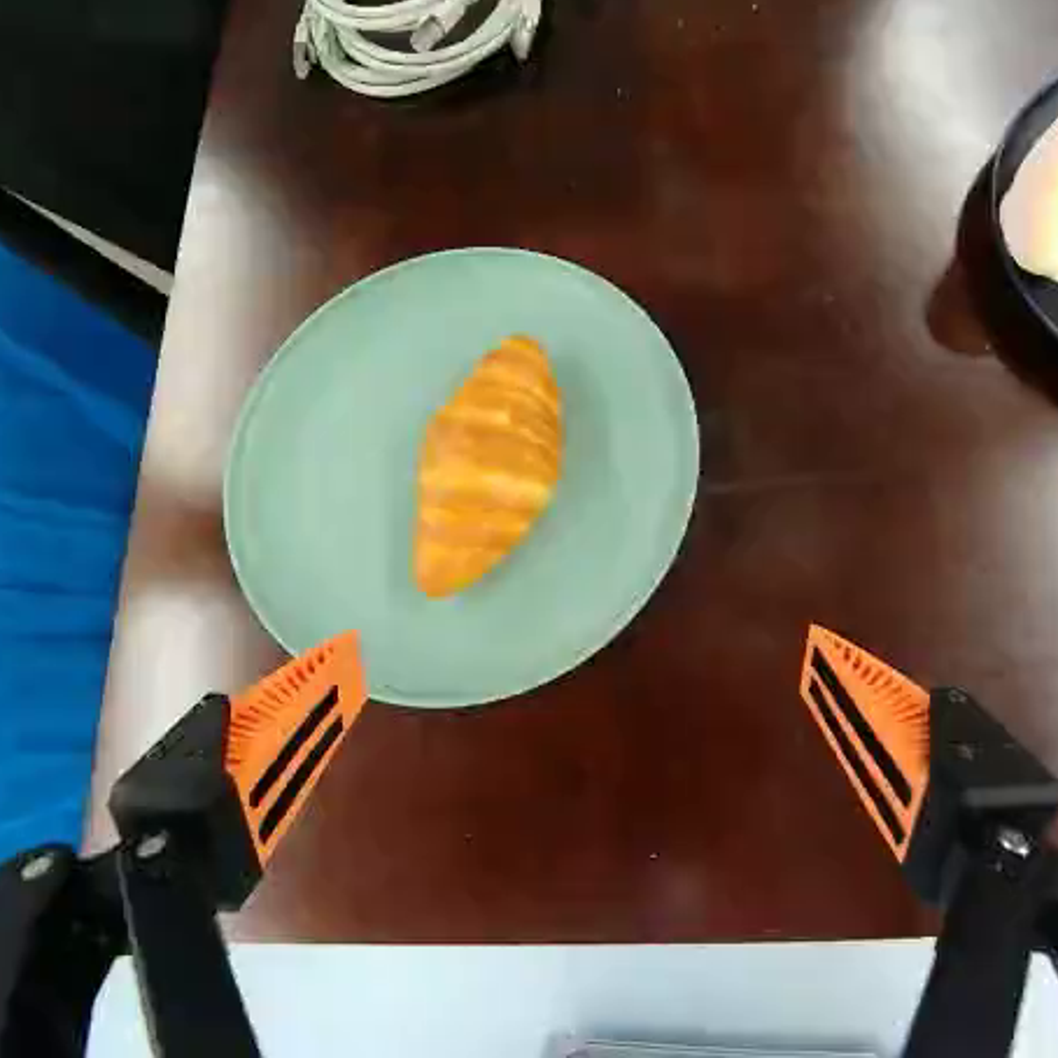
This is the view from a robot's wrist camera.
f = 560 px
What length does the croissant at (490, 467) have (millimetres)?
117
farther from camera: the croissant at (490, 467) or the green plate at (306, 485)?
green plate
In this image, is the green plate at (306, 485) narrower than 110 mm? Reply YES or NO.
NO
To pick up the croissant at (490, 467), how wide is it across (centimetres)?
6.7
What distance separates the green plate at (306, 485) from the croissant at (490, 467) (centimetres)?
12.1
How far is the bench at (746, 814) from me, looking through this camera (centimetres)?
24.9
